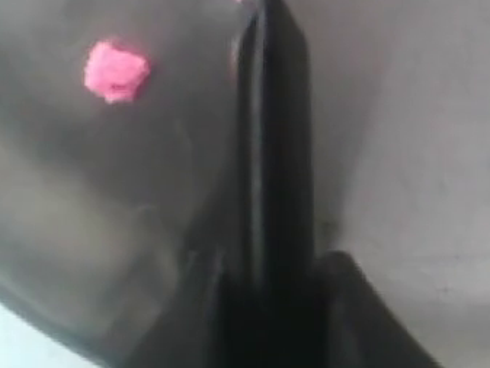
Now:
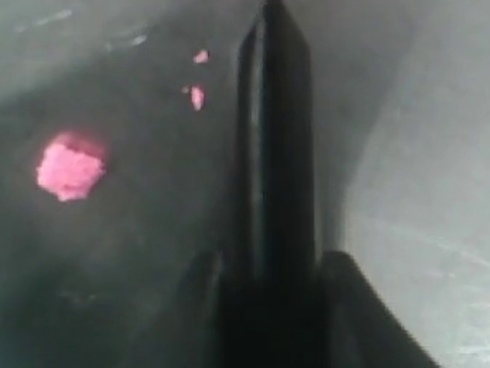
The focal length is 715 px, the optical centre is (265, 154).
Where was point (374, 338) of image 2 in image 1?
on the gripper
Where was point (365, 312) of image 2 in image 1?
on the gripper
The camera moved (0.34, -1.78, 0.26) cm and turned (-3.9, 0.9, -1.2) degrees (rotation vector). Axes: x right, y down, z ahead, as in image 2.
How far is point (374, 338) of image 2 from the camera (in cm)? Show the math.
Same point in image 1: it moves with the camera, so can't triangulate
Estimated depth ≈ 9.5 cm
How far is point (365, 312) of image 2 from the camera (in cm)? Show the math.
Same point in image 1: it moves with the camera, so can't triangulate
Estimated depth ≈ 10.2 cm
